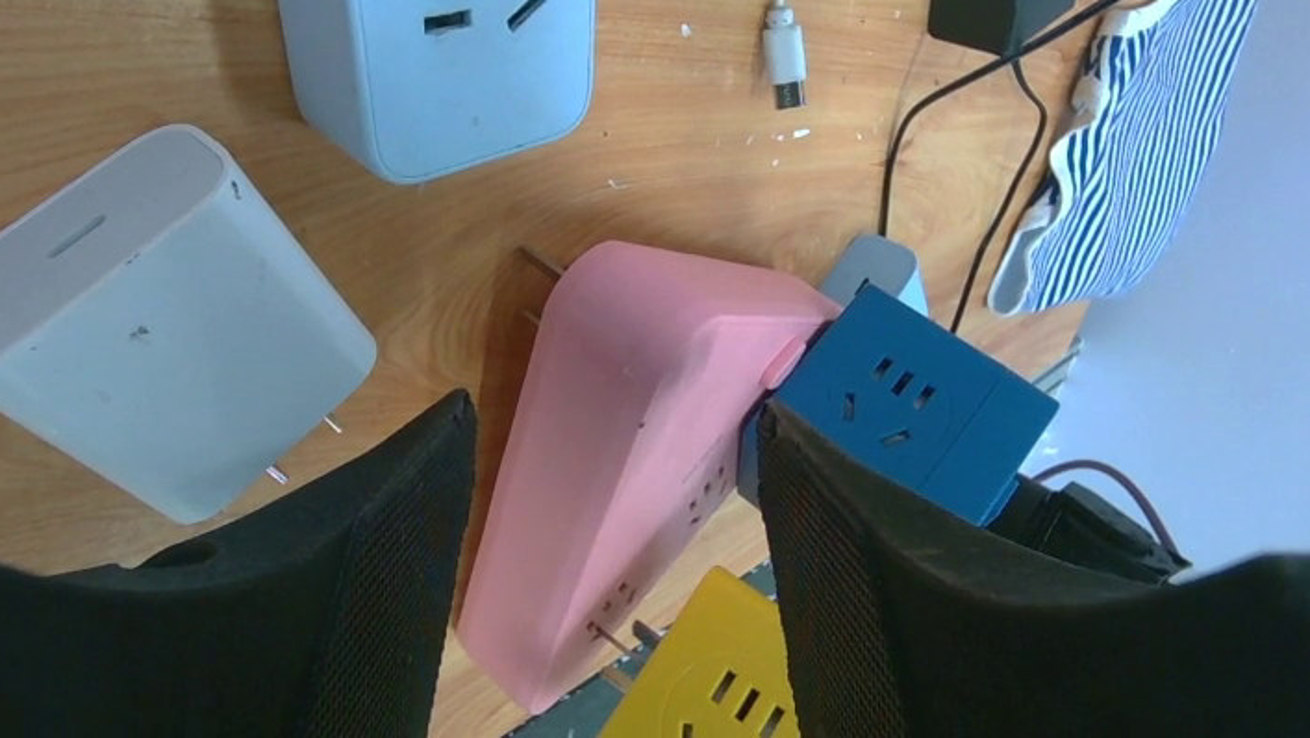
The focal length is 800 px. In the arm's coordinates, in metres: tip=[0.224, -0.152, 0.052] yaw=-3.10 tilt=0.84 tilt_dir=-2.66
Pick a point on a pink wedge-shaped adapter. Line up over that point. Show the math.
Pink wedge-shaped adapter: at (675, 330)
Where the gripper would land: (576, 377)
Error right in the picture: about 0.014 m
Error up in the picture: about 0.010 m
Picture right, in the arm's axes = (cos(yaw), sin(yaw)) = (cos(-3.10), sin(-3.10)) = (-0.999, -0.042)
Picture up, in the arm's axes = (-sin(yaw), cos(yaw)) = (0.042, -0.999)
Move = error right * picture right + error up * picture up = 0.014 * (-0.999, -0.042) + 0.010 * (0.042, -0.999) = (-0.014, -0.011) m
Target = tip + move = (0.224, -0.152) + (-0.014, -0.011) = (0.210, -0.163) m
Length of the move = sqrt((-0.014)^2 + (-0.011)^2) = 0.018 m
Lined up to begin with (within 0.02 m)? 0.018 < 0.02, so yes
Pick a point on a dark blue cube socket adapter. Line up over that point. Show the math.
Dark blue cube socket adapter: at (916, 403)
Where the gripper would land: (576, 377)
Error right in the picture: about 0.088 m
Error up in the picture: about -0.036 m
Picture right, in the arm's axes = (cos(yaw), sin(yaw)) = (cos(-3.10), sin(-3.10)) = (-0.999, -0.042)
Picture up, in the arm's axes = (-sin(yaw), cos(yaw)) = (0.042, -0.999)
Move = error right * picture right + error up * picture up = 0.088 * (-0.999, -0.042) + (-0.036) * (0.042, -0.999) = (-0.089, 0.032) m
Target = tip + move = (0.224, -0.152) + (-0.089, 0.032) = (0.135, -0.120) m
Length of the move = sqrt((-0.089)^2 + 0.032^2) = 0.095 m
Lined up to begin with (within 0.02 m)? 0.095 >= 0.02, so no
